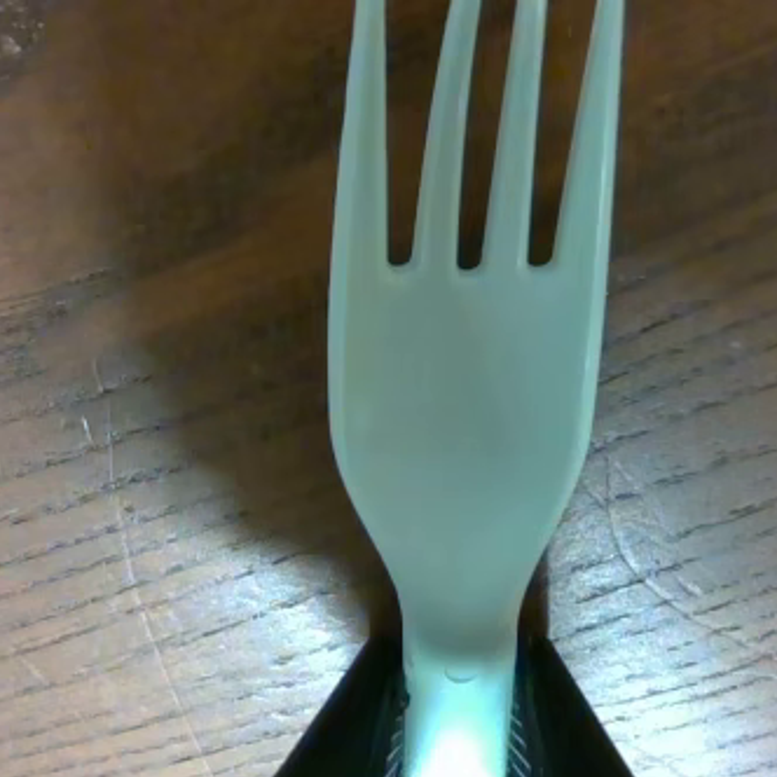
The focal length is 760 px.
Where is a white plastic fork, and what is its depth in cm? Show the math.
Location: (462, 342)
Opposite edges: (330, 406), (589, 425)
Size in pixels = √((589 − 330)² + (425 − 406)²) = 260 px
Real size ≈ 2.7 cm
Distance = focal length × real size / size in pixels = 760 × 2.7 / 260 = 7.9 cm
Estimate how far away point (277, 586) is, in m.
0.093
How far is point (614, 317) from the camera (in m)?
0.075
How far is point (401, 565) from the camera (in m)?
0.087
